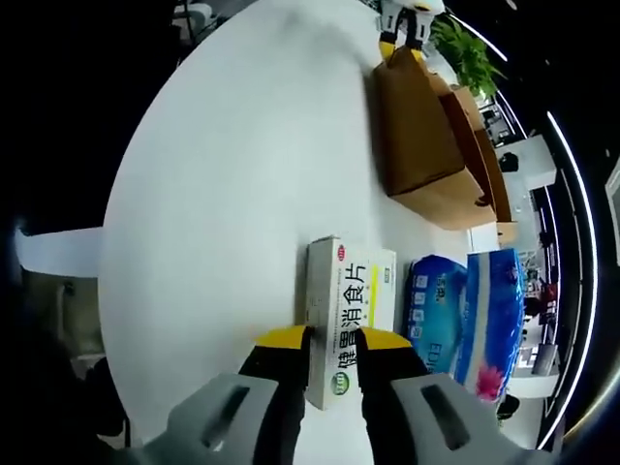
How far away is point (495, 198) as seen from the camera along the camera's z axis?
326mm

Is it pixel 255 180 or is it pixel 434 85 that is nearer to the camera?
pixel 255 180

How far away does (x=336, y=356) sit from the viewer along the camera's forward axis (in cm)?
10.2

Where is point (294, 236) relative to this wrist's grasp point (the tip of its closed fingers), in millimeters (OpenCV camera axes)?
(-31, -55, 17)

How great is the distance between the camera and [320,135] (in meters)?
0.175

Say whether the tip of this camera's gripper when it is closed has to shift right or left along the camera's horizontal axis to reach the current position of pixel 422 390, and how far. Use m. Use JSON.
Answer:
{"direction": "right", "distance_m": 0.023}

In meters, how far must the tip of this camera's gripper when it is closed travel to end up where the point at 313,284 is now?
0.030

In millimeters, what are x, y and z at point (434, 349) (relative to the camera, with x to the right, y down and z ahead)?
(108, 110, 155)

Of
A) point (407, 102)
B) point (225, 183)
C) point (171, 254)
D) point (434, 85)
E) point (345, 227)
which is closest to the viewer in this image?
point (171, 254)

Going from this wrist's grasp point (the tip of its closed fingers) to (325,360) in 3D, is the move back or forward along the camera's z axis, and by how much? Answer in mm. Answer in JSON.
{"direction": "back", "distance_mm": 29}

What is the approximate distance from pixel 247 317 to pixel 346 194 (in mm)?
129

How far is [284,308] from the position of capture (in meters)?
0.131

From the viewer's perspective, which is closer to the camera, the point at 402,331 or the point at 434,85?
the point at 402,331

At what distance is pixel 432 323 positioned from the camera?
16.6 centimetres

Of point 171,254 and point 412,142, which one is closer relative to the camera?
point 171,254

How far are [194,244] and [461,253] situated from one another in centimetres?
41.4

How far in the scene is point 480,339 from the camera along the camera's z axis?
0.380 feet

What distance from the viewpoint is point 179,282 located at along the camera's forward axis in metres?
0.098

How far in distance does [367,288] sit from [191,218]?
122 mm

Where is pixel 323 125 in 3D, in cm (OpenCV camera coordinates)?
(0.0, -10.8, 18.0)

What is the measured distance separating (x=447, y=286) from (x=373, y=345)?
12.2cm

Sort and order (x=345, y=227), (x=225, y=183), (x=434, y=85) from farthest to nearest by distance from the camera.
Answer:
(x=434, y=85), (x=345, y=227), (x=225, y=183)

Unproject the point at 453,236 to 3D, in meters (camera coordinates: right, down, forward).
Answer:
(0.235, 0.002, 0.315)

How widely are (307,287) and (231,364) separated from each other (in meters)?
0.077

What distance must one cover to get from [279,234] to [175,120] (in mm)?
121

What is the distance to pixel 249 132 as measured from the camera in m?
0.137

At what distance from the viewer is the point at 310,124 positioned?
17.1 centimetres
